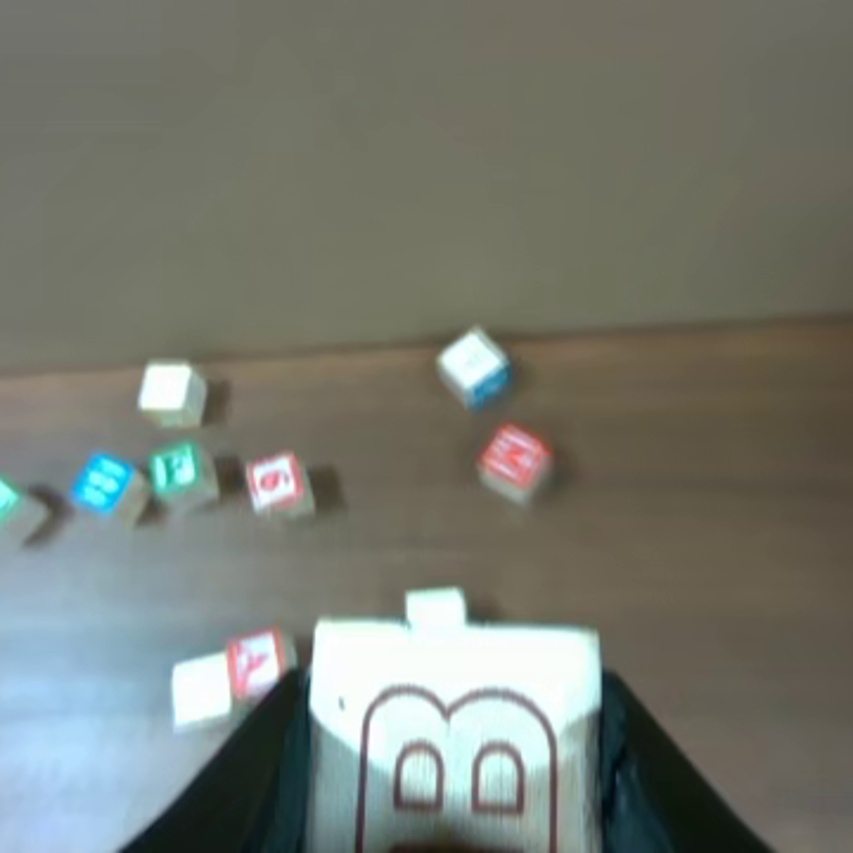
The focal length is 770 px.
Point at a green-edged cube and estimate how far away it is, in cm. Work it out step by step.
Pixel: (183, 475)
Edge pixels: (172, 445), (193, 508)
Apparent size = sqrt((193 - 172)^2 + (508 - 445)^2) = 66 px
Physical size: about 4.1 cm
Distance = focal length * physical size / apparent size = 770 * 4.1 / 66 = 47.8 cm
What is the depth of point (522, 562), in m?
0.450
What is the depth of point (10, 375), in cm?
53.7
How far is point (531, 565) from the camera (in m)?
0.449
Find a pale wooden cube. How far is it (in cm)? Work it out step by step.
Pixel: (171, 392)
Edge pixels: (140, 390), (208, 399)
Apparent size = sqrt((208 - 140)^2 + (399 - 390)^2) = 69 px
Physical size: about 4.2 cm
Distance = focal length * physical size / apparent size = 770 * 4.2 / 69 = 46.9 cm
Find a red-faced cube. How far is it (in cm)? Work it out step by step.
Pixel: (278, 482)
Edge pixels: (271, 459), (286, 518)
Apparent size = sqrt((286 - 271)^2 + (518 - 459)^2) = 61 px
Physical size: about 3.6 cm
Distance = focal length * physical size / apparent size = 770 * 3.6 / 61 = 45.4 cm
